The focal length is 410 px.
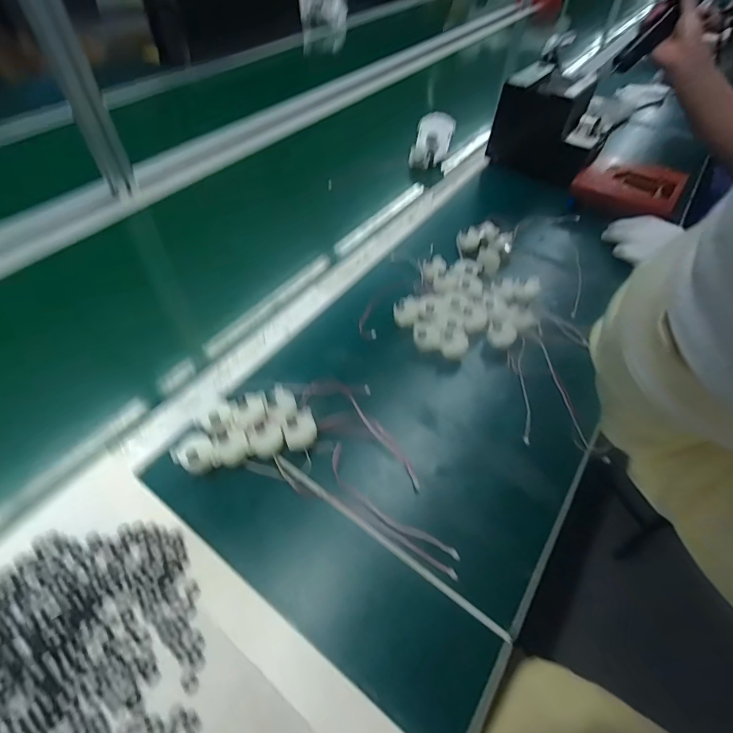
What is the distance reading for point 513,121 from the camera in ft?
2.34

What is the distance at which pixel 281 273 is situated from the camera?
92.5 cm

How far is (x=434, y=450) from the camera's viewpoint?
0.42m

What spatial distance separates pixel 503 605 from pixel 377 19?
205.1 centimetres

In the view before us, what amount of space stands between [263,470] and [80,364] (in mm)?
578

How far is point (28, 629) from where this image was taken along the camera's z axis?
0.32 m

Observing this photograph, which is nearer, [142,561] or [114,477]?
[142,561]

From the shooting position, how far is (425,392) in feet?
1.57

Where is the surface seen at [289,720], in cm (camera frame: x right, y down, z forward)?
(-5.5, 24.5, 29.3)

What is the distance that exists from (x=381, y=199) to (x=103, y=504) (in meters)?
0.71

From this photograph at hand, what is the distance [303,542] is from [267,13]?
1573 millimetres

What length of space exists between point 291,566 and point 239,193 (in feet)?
2.56

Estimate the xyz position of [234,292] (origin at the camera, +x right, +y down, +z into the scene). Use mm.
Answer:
(-307, -172, 918)

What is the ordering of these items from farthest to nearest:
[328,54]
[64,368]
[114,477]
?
[328,54] > [64,368] > [114,477]

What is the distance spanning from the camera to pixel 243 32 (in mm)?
1220

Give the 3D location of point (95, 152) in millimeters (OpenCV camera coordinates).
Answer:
(-460, -362, 646)

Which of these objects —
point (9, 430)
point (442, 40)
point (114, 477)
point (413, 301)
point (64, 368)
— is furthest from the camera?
point (442, 40)

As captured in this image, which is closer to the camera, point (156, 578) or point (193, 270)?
point (156, 578)

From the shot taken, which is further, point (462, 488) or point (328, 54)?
point (328, 54)

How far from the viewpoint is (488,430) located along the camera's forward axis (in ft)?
1.45

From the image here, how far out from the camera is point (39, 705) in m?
0.29

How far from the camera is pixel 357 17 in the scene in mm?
1624

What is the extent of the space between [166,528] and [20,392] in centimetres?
52.2
